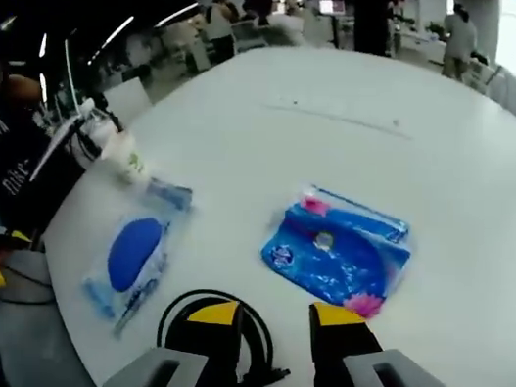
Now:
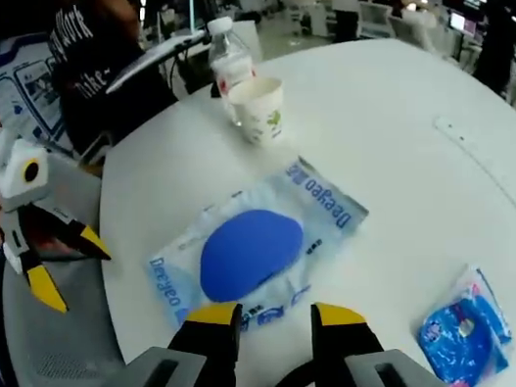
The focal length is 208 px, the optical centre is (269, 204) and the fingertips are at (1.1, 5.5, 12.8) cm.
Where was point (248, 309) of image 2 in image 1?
[138, 287]
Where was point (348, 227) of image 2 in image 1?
[185, 206]
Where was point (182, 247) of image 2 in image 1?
[98, 266]
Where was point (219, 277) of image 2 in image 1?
[120, 275]
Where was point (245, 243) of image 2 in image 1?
[128, 245]
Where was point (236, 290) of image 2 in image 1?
[130, 279]
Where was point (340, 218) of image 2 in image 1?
[177, 203]
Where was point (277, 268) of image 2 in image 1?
[148, 253]
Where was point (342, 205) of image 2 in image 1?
[175, 194]
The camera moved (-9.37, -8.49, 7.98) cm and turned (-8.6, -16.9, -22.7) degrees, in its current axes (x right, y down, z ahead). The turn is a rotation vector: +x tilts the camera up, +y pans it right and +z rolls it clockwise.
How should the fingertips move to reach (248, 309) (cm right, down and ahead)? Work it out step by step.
Same point in image 1: (138, 287)
Lens distortion: significant, but it mostly cancels in the depth
Corrected for the turn = (138, 287) rotated by (8.6, 16.9, 22.7) degrees = (201, 208)
Shift in y = 208 - 309 = -101 px
Pixels from centre = 208 - 204 = 4 px
Depth = (focal length × move down - pixels from centre × move ahead) / shift = (208 × (-8.49) - 4 × 7.98) / (-101) = (-1765.92 - 31.92) / (-101) = -1797.84 / (-101) = 17.8 cm
Right of the camera ≈ -2.0 cm
Down from the camera ≈ 9.9 cm
From the fingertips = (right, down, depth) - fingertips = (-2.0, 9.9, 17.8) - (1.1, 5.5, 12.8) = (-3.1, 4.4, 5.0) cm
Between the fingers? no
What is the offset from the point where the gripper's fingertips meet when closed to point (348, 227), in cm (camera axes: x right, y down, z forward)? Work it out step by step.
Same point in image 1: (185, 206)
Lens distortion: too large to triangulate
Estimated depth ≈ 18.5 cm
Right of the camera ≈ 7.4 cm
Down from the camera ≈ 2.2 cm
From the fingertips = (right, down, depth) - fingertips = (7.4, 2.2, 18.5) - (1.1, 5.5, 12.8) = (6.3, -3.3, 5.7) cm
Between the fingers? no
